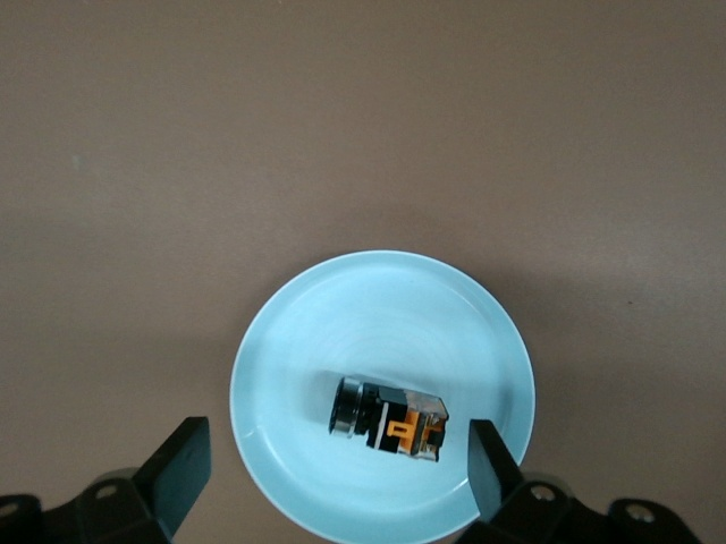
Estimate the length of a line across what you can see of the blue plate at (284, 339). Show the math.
True size ≈ 18.7 cm
Opposite edges: (230, 397), (534, 397)
Apparent size = 534 - 230 = 304 px
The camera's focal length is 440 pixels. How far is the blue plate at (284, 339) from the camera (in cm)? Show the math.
Distance from the camera = focal length · true size / apparent size = 440 · 18.7 / 304 = 27.1 cm
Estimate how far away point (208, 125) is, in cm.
27.8
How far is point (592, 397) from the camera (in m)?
0.284
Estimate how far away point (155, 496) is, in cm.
11.4
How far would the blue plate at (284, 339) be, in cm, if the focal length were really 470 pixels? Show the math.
Distance from the camera = focal length · true size / apparent size = 470 · 18.7 / 304 = 28.9 cm
